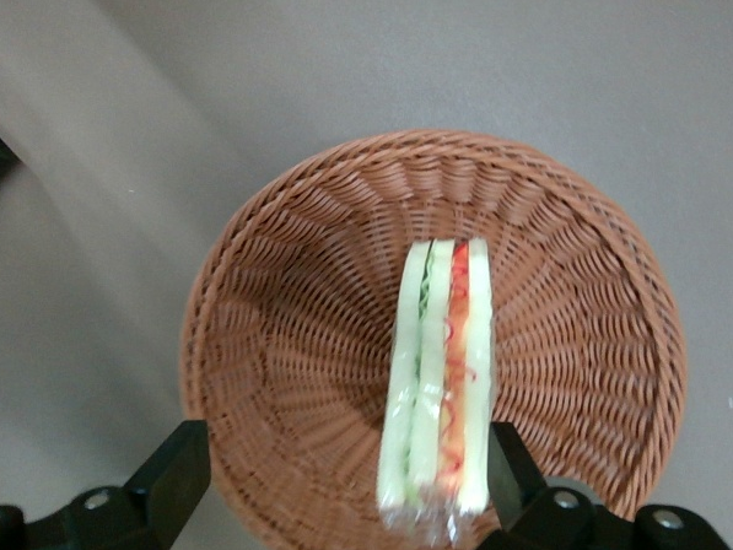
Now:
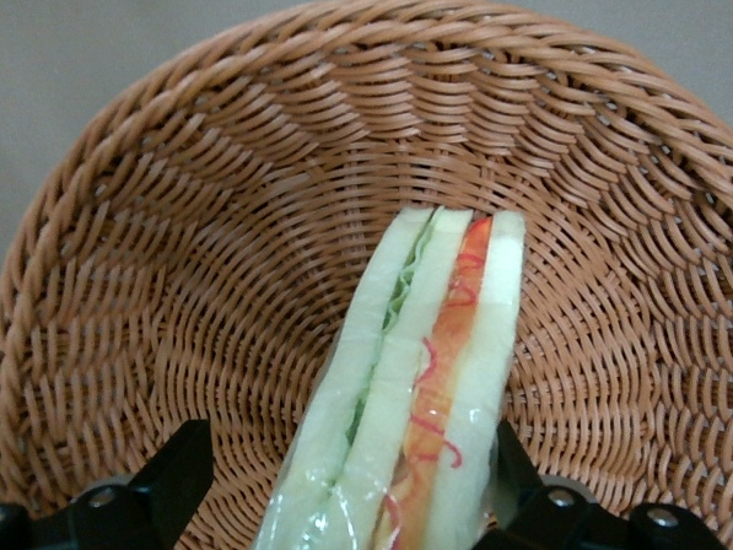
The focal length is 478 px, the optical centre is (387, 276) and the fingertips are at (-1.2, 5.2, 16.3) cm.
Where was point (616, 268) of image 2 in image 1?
[548, 259]
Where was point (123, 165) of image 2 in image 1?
[247, 245]
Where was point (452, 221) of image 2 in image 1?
[444, 248]
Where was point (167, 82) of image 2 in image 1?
[269, 196]
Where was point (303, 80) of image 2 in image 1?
[343, 182]
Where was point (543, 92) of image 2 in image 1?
[480, 171]
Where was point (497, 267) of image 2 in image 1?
[475, 273]
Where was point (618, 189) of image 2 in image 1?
[536, 214]
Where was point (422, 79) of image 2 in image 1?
[411, 171]
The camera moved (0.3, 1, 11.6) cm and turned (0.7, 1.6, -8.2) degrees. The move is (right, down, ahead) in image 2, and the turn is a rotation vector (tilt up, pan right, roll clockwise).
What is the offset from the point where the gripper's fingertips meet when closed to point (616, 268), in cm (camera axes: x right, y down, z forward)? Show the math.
Same point in image 1: (548, 259)
Lens distortion: small
With the camera's turn undone = (548, 259) rotated by (-0.7, -1.6, 8.2) degrees = (534, 287)
Disparity in x = 534 - 616 = -82 px
Pixels from centre = 534 - 387 = 147 px
Depth = (focal length * move right - pixels from centre * move ahead) / disparity = (478 * 0.3 - 147 * 11.6) / (-82) = (143.4 - 1705.2) / (-82) = -1561.8 / (-82) = 19.0 cm
Right of the camera = (x - centre x) * depth / focal length = (616 - 387) * 19.0 / 478 = 9.1 cm
Down from the camera = (y - centre y) * depth / focal length = (268 - 276) * 19.0 / 478 = -0.3 cm
From the fingertips = (right, down, depth) - fingertips = (9.1, -0.3, 19.0) - (-1.2, 5.2, 16.3) = (10.3, -5.5, 2.7) cm
Is that point where the fingertips would close? no
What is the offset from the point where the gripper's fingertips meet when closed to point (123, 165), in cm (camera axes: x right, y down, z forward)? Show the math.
Same point in image 1: (247, 245)
Lens distortion: small
With the camera's turn undone = (247, 245) rotated by (-0.7, -1.6, 8.2) degrees = (238, 230)
Disparity in x = 238 - 123 = 115 px
Pixels from centre = 238 - 387 = -149 px
Depth = (focal length * move right - pixels from centre * move ahead) / disparity = (478 * 0.3 - (-149) * 11.6) / 115 = (143.4 - (-1728.4)) / 115 = 1871.8 / 115 = 16.3 cm
Right of the camera = (x - centre x) * depth / focal length = (123 - 387) * 16.3 / 478 = -9.0 cm
Down from the camera = (y - centre y) * depth / focal length = (165 - 276) * 16.3 / 478 = -3.8 cm
From the fingertips = (right, down, depth) - fingertips = (-9.0, -3.8, 16.3) - (-1.2, 5.2, 16.3) = (-7.8, -9.0, 0.0) cm
Is that point where the fingertips would close? no
